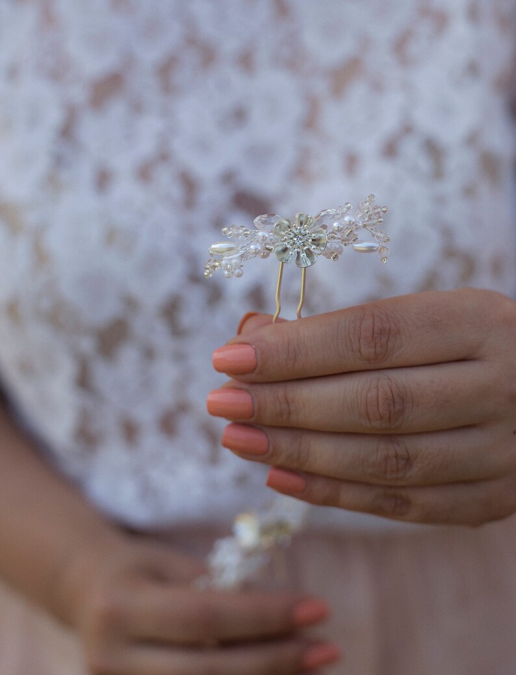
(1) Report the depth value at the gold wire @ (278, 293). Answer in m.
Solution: 0.221
